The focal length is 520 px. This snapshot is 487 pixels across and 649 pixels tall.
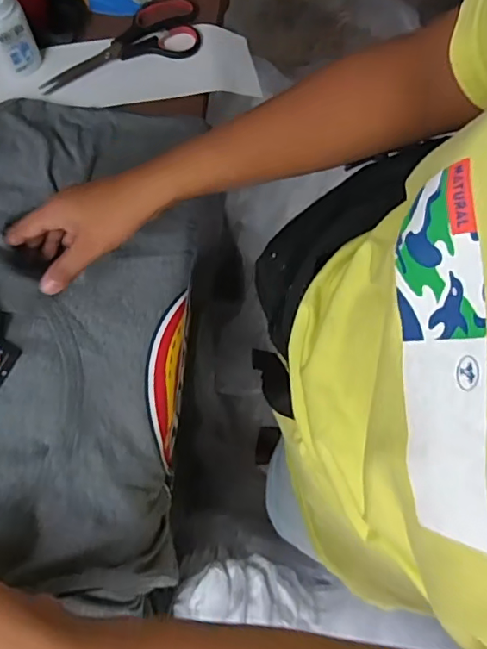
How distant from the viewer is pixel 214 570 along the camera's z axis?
0.603 meters

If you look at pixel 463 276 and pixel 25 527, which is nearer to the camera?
pixel 463 276

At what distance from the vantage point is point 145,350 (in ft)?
1.551

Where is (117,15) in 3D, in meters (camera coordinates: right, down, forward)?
(-0.138, -0.339, 0.515)

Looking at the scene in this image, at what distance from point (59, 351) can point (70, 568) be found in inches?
6.53

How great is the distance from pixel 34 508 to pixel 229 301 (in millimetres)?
580

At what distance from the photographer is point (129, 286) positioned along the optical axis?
1.565ft

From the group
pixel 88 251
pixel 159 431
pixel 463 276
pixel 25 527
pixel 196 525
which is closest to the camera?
pixel 463 276

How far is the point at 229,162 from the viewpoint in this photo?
38.1 cm

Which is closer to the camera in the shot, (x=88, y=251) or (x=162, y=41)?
(x=88, y=251)

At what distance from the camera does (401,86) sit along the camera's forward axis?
35.1 cm

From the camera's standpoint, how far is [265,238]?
0.738 meters

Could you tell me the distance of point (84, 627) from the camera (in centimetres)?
35.5

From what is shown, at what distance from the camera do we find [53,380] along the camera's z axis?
0.450m

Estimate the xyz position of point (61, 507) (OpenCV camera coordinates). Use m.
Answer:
(-0.149, 0.144, 0.440)

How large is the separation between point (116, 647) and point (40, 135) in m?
0.414

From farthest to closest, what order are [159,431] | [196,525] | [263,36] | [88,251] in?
[263,36], [196,525], [159,431], [88,251]

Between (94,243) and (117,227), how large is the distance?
2.1 centimetres

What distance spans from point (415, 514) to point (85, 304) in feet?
1.067

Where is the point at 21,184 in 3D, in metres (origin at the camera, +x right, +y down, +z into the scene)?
(-0.215, -0.135, 0.472)

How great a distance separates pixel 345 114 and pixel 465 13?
0.099m

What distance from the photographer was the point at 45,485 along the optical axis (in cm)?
44.4

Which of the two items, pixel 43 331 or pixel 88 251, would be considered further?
pixel 43 331
